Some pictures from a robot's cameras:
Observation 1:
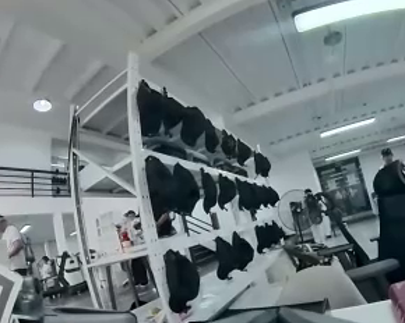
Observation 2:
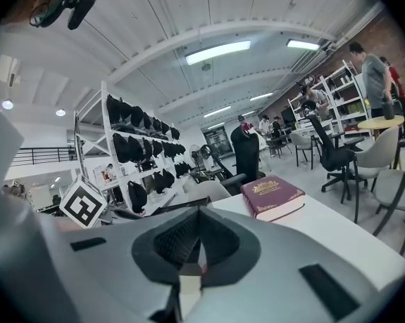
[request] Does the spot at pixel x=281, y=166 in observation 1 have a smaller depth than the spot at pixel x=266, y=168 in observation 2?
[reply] No
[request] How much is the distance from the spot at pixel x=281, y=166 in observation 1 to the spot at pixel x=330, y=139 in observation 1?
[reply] 1.19 metres
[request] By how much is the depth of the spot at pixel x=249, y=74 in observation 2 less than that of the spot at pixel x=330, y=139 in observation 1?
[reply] 1.31 metres
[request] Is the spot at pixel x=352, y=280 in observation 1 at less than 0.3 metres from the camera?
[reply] No
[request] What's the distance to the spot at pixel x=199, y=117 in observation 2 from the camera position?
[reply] 4.25 metres
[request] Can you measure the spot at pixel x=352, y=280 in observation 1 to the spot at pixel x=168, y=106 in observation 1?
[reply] 1.13 metres
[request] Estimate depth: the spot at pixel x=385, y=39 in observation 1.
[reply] 1.90 metres
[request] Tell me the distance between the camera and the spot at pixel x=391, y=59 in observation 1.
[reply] 2.20 metres
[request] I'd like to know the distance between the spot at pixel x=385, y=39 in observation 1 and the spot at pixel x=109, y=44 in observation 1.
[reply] 3.04 metres
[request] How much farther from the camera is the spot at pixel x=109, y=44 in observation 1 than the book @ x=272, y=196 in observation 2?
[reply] 1.61 metres
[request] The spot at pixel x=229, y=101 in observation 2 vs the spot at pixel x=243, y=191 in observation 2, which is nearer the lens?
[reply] The spot at pixel x=243, y=191 in observation 2
